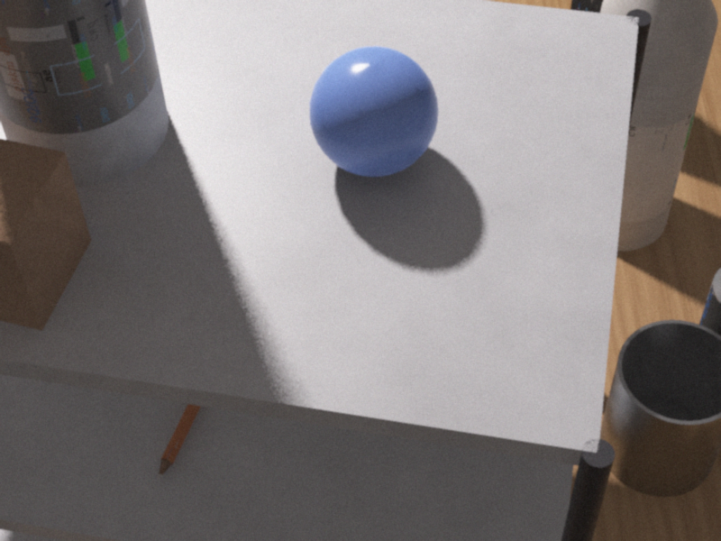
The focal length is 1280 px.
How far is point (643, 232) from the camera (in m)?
1.11
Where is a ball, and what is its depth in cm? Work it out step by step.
Location: (373, 111)
Opposite edges: (374, 46), (374, 176)
Size in the image = 176 − 46 = 130 px
True size ≈ 6.5 cm
Distance = focal length × true size ÷ size in the image = 1280 × 6.5 ÷ 130 = 64.0 cm
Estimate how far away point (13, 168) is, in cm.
59.4
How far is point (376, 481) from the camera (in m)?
0.77
